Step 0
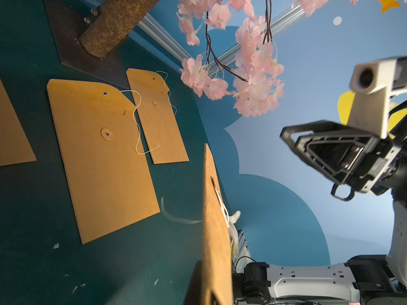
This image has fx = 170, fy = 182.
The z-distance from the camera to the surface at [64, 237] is 0.223 m.
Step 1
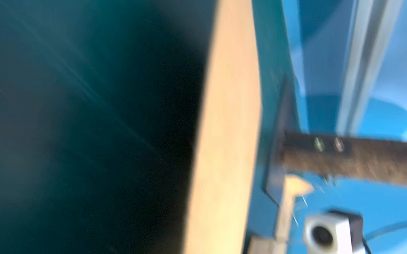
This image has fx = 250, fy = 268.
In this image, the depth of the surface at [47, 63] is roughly 0.060 m.
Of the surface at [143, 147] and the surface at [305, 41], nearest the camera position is the surface at [143, 147].
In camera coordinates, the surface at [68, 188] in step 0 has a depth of 0.248 m.
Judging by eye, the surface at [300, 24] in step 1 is 0.302 m from the camera.
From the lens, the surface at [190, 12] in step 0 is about 0.314 m away.
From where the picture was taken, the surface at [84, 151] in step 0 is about 0.283 m away.
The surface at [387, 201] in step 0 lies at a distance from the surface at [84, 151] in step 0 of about 0.901 m.
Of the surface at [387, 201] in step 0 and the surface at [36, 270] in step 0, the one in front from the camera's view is the surface at [36, 270] in step 0.
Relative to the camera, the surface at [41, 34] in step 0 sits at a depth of 0.297 m.
